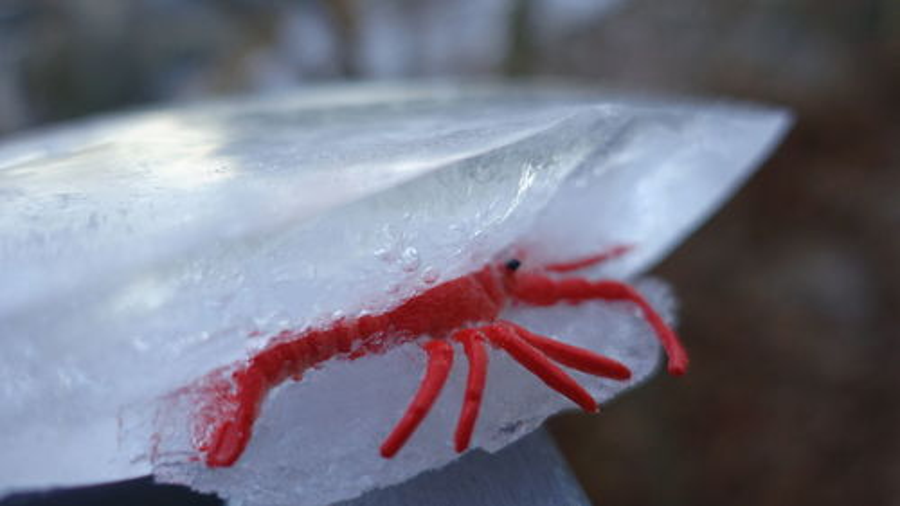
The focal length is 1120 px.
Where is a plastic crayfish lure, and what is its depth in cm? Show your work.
Pixel: (440, 326)
Endpoints: (209, 398), (648, 305)
Size in pixels = sqrt((648 - 209)^2 + (398 - 305)^2) = 449 px
Real size ≈ 5.5 cm
Depth = focal length * real size / size in pixels = 1120 * 5.5 / 449 = 13.7 cm
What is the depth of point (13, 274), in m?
0.124
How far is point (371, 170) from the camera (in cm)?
13.4
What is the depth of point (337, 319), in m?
0.137
